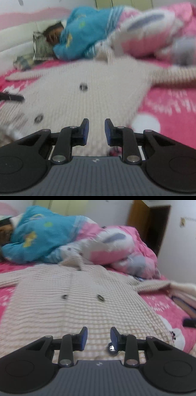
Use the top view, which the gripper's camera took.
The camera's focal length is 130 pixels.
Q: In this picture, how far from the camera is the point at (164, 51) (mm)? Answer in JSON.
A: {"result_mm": 554}
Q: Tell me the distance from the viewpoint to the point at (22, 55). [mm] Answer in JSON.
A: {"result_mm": 978}
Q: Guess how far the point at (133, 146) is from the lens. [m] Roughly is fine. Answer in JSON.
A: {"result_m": 0.07}
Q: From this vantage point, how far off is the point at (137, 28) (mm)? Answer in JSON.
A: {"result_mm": 552}
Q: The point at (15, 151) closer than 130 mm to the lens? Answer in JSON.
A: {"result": true}
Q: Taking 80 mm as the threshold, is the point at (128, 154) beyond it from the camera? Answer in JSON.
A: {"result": false}
